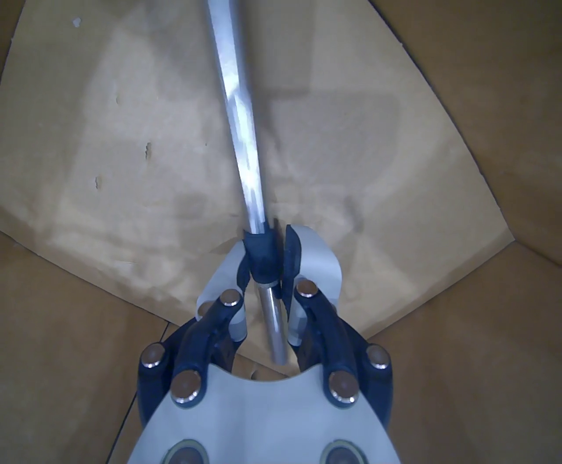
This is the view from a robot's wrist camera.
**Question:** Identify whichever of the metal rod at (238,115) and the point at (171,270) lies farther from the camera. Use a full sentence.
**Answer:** Ranking the metal rod at (238,115) and the point at (171,270) by depth, the farther comes out as the point at (171,270).

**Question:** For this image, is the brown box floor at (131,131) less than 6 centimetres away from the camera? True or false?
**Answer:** false

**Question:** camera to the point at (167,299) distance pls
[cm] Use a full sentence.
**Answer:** The point at (167,299) sits 15.4 centimetres from the camera.

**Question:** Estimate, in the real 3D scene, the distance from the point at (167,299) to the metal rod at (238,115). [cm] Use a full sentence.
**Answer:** The vector from the point at (167,299) to the metal rod at (238,115) has a length of 13.4 centimetres.

